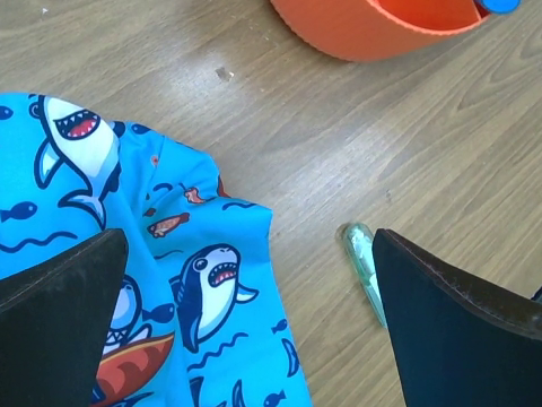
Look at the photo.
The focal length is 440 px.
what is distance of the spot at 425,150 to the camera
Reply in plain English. About 13.8 in from the camera.
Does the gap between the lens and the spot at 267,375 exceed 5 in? yes
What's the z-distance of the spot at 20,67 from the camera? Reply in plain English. Estimated at 9.4 in.
